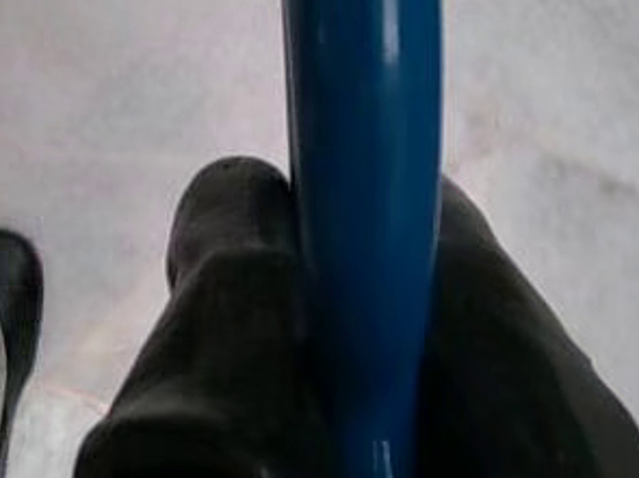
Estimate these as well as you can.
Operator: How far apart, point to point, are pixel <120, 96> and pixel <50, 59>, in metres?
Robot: Just about 0.055 m.
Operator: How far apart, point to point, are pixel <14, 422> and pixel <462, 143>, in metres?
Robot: Just about 0.375 m.
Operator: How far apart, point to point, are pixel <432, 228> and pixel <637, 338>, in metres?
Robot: Just about 0.682 m.
